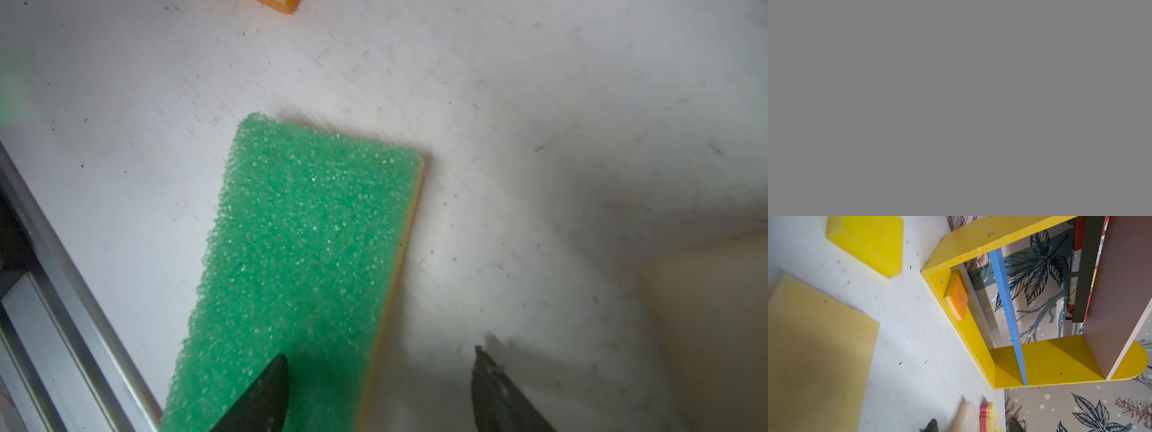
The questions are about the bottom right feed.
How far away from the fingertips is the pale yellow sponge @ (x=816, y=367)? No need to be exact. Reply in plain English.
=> Looks like 5 inches.
